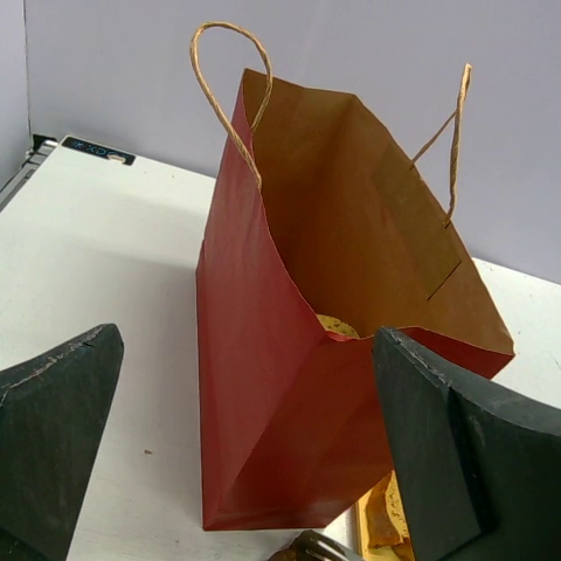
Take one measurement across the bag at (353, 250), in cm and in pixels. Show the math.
Actual size ≈ 36.1 cm
Opposite edges: (349, 94), (360, 497)
Apparent size = √((360 − 349)² + (497 − 94)²) = 403 px
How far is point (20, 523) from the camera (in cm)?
8.9
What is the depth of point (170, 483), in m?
0.400
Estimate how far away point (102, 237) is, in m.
0.590
